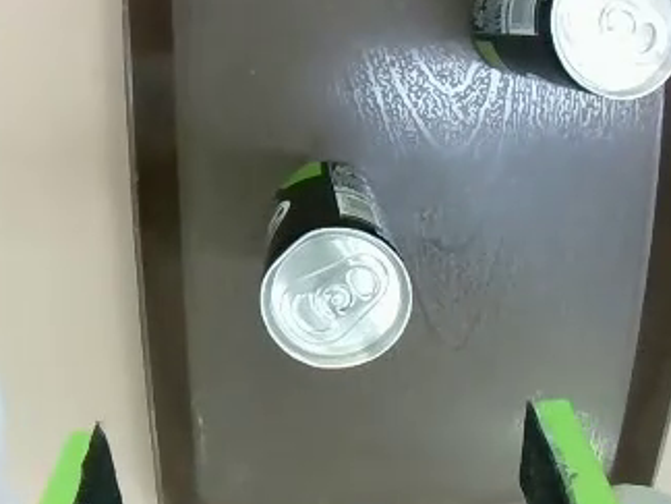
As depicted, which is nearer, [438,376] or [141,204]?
[141,204]

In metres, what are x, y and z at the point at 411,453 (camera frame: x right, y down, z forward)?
(0.043, 0.114, 0.413)

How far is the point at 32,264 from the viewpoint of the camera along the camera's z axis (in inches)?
14.41

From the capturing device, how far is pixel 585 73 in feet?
0.77

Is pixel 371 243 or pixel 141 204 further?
pixel 141 204

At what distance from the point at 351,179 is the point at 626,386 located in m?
0.22

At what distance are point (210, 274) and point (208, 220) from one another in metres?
0.03

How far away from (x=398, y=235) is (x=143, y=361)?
14.2 centimetres

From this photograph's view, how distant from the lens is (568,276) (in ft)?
1.26

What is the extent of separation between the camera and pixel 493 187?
14.44 inches

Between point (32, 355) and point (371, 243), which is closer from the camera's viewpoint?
point (371, 243)

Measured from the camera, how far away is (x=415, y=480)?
420mm

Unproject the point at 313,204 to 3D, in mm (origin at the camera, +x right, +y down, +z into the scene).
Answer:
(-8, -18, 278)

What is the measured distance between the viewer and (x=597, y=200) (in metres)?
0.37

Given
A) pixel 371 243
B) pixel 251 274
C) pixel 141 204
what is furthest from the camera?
pixel 251 274

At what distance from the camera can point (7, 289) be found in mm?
369

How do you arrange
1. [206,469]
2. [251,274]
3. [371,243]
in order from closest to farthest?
[371,243] < [251,274] < [206,469]

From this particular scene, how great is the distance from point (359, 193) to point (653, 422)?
236 mm

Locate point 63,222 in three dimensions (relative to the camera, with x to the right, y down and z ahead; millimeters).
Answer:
(-137, -14, 360)

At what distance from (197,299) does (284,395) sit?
0.233 ft

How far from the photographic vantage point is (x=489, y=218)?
1.220 ft

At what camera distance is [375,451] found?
41.1 cm

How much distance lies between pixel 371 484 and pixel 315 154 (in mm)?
194
